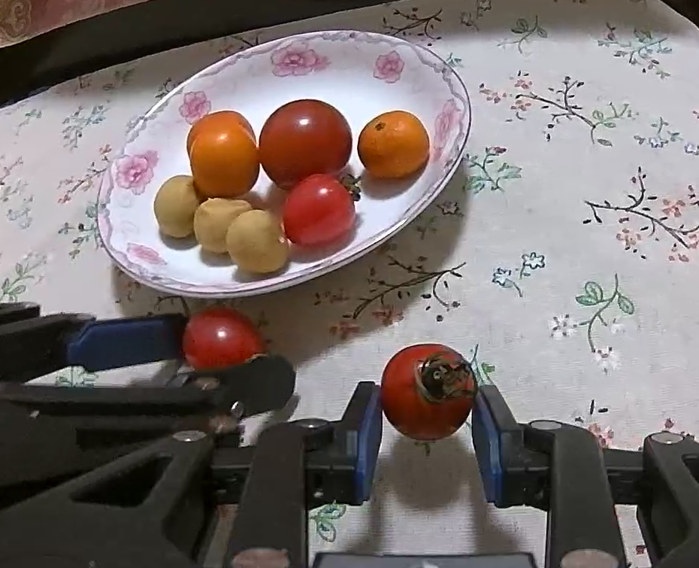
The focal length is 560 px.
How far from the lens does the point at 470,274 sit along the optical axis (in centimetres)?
22.4

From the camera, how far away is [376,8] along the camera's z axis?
34.9 cm

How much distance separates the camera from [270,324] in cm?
23.2

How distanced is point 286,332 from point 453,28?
23.1 cm

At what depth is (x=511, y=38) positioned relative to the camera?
0.320m

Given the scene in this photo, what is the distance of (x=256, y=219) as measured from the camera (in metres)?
0.225

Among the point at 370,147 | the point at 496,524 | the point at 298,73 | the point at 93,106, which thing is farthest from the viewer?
the point at 93,106

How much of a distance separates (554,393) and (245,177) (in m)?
0.161

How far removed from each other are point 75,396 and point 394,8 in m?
0.318

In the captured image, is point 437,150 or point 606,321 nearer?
point 606,321

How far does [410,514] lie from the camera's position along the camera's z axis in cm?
17.4

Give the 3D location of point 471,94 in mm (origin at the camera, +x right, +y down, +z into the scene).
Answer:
(67, -106, 295)

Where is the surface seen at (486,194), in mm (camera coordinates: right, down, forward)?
(62, -41, 248)

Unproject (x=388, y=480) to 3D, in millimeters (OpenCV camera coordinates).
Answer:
(12, 67, 183)

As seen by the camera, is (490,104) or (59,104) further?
(59,104)

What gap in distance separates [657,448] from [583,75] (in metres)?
0.263

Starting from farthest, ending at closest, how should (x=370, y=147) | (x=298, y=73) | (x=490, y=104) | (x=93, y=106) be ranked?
1. (x=93, y=106)
2. (x=298, y=73)
3. (x=490, y=104)
4. (x=370, y=147)

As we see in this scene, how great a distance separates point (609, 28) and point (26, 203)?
0.402 m

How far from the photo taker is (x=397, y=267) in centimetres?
23.6

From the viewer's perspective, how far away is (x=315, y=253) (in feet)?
0.777

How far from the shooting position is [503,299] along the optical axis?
0.699 ft

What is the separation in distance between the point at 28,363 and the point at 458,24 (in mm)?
312

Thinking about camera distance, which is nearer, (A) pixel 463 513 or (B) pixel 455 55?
(A) pixel 463 513
